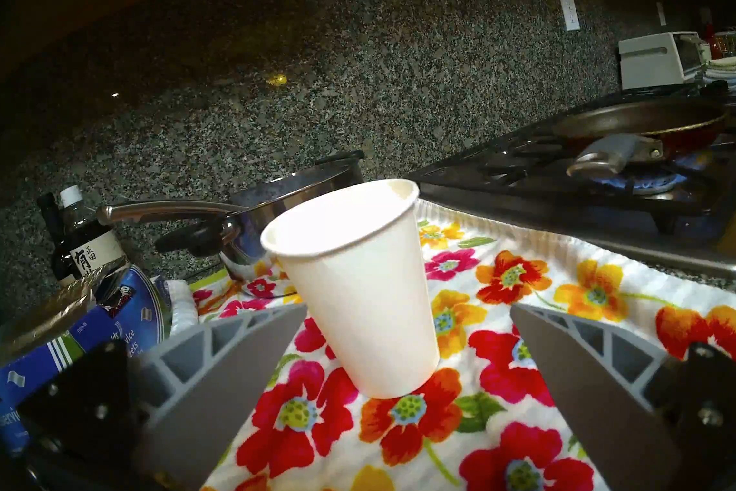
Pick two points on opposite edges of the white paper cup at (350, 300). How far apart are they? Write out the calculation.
Actual size ≈ 12.1 cm
Endpoints: (337, 190), (361, 392)
Size in the image = √((361 - 337)² + (392 - 190)²) = 203 px
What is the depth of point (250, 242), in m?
0.30
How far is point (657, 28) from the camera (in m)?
1.12
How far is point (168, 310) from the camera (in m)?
0.30
